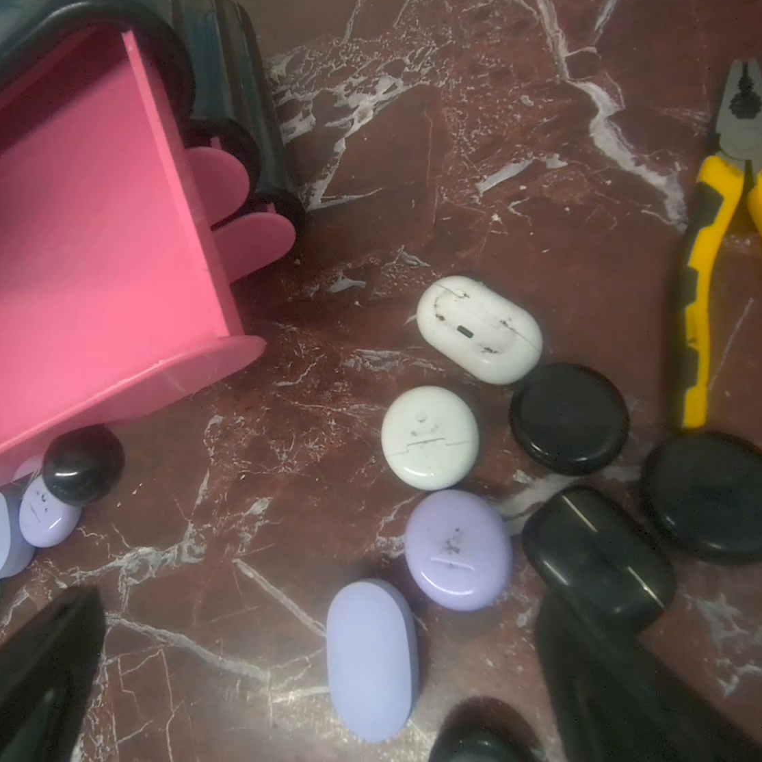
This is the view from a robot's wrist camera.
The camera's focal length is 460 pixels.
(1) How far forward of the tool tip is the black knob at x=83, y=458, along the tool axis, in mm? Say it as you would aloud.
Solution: Eighty millimetres
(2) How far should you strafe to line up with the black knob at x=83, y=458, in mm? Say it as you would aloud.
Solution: Left: ninety-two millimetres
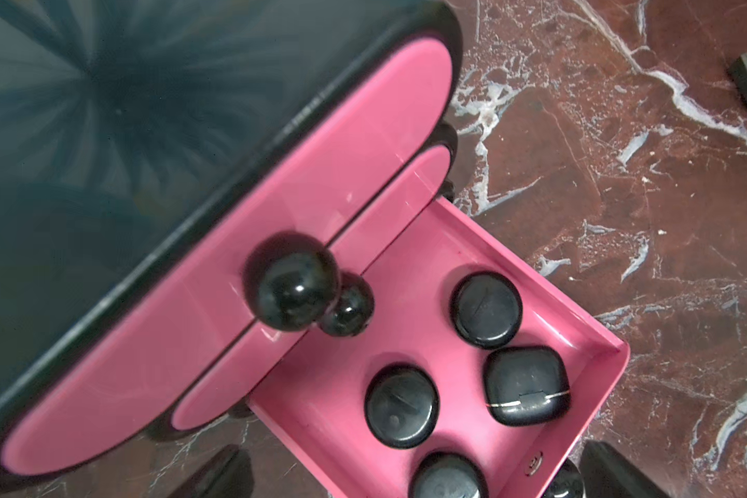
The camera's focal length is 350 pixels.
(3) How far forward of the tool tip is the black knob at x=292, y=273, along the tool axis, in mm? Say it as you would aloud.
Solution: Twenty-eight millimetres
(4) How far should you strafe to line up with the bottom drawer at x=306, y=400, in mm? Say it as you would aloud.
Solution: Left: seventy-four millimetres
